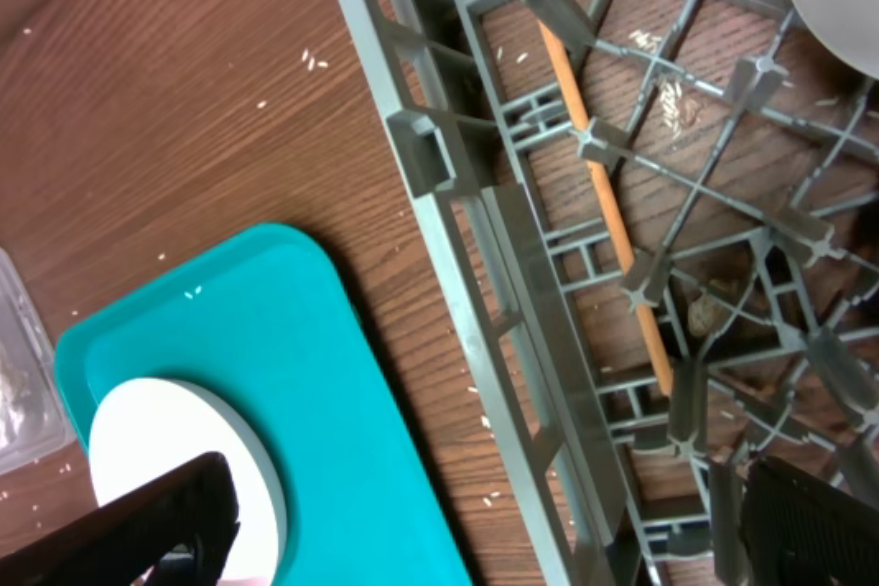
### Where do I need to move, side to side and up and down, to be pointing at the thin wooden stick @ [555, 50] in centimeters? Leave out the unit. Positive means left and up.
[-2.8, 6.9]

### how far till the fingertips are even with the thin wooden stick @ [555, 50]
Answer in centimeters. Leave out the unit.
18.0

